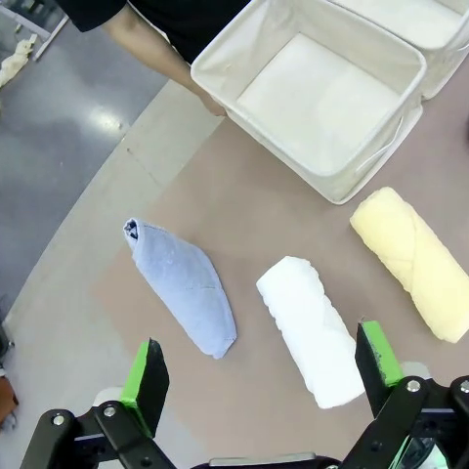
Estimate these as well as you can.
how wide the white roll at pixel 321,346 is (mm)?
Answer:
Looks like 82 mm.
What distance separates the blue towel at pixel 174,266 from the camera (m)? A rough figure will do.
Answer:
Approximately 0.48 m.
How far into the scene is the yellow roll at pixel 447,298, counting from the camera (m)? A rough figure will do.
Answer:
That's 0.38 m.
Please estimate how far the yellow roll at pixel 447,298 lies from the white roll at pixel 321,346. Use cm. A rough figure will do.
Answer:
Close to 18 cm.
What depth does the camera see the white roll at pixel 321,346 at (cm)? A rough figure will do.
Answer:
Maybe 44 cm.
